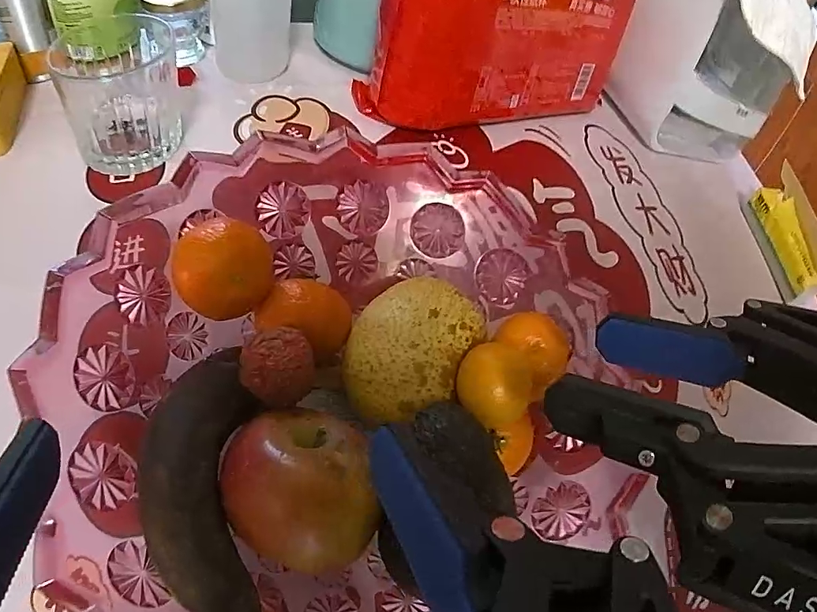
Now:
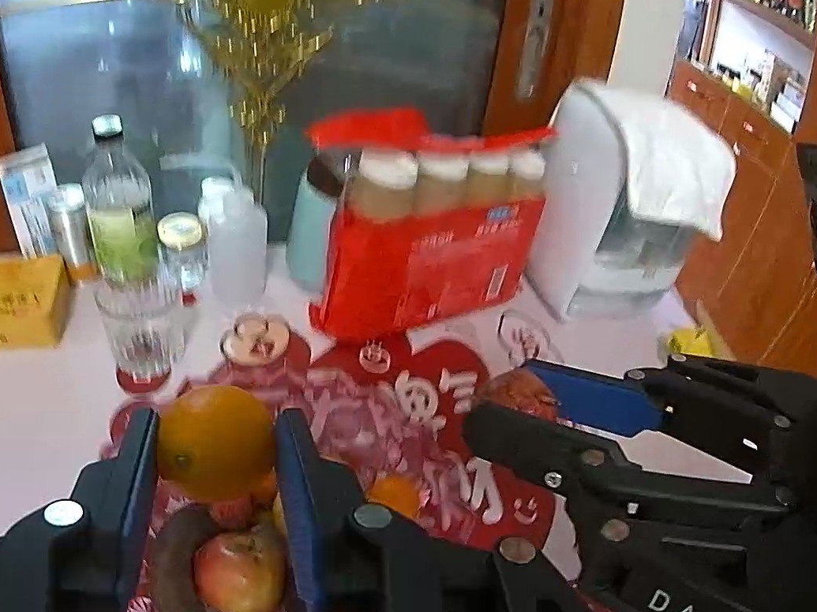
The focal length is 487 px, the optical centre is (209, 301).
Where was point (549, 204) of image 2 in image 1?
[641, 0]
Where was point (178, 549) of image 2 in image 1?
[188, 455]
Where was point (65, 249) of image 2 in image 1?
[16, 33]
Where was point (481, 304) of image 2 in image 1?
[566, 106]
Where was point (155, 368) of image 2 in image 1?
[141, 163]
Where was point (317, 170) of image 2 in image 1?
out of view
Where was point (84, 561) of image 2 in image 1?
on the gripper
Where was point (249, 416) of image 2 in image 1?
moved
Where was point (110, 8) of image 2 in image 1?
out of view
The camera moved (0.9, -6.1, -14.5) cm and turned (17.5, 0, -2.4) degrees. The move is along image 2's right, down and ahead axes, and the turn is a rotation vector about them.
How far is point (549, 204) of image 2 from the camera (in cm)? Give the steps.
In image 1: (641, 0)
Lens distortion: too large to triangulate
Estimated depth: about 48.2 cm
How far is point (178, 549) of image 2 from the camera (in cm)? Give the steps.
In image 1: (188, 455)
Lens distortion: too large to triangulate
Estimated depth: about 29.9 cm
